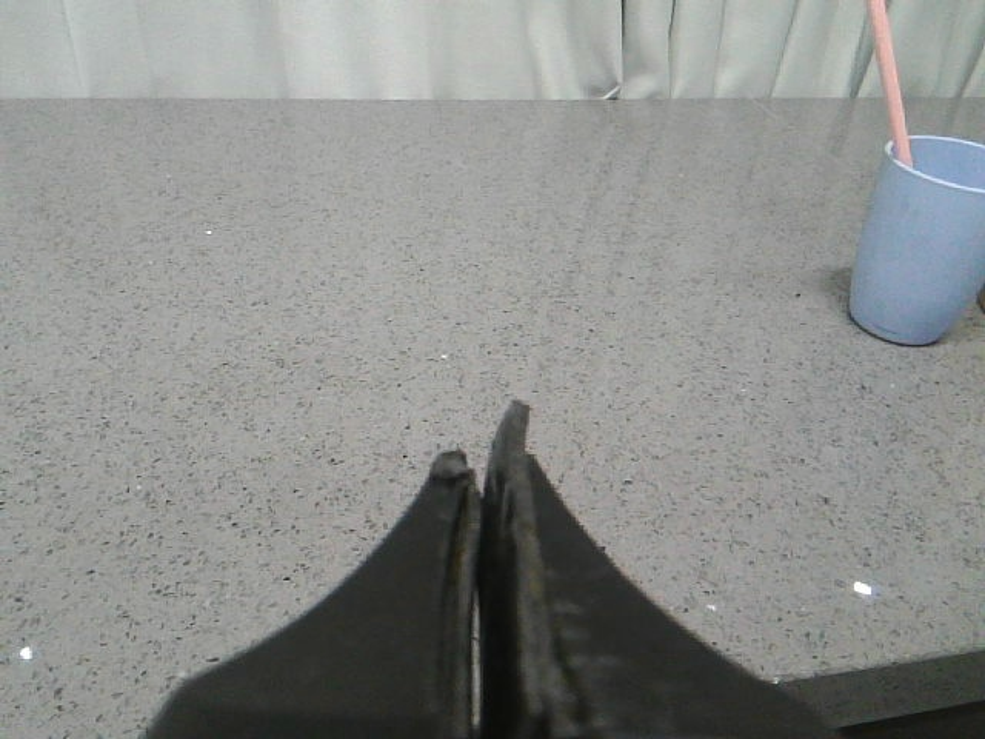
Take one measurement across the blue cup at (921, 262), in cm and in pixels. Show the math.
True size ~ 12.2 cm
Edge pixels: (904, 344), (948, 140)
Size in the image = sqrt((948 - 904)**2 + (344 - 140)**2) = 209 px
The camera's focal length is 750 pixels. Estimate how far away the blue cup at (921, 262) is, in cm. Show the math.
Distance from the camera = focal length * true size / size in the image = 750 * 12.2 / 209 = 43.8 cm
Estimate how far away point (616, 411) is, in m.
0.39
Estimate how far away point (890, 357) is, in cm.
44.6
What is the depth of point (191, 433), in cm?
36.5
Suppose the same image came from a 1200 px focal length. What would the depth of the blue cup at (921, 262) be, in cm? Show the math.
Distance from the camera = focal length * true size / size in the image = 1200 * 12.2 / 209 = 70.0 cm
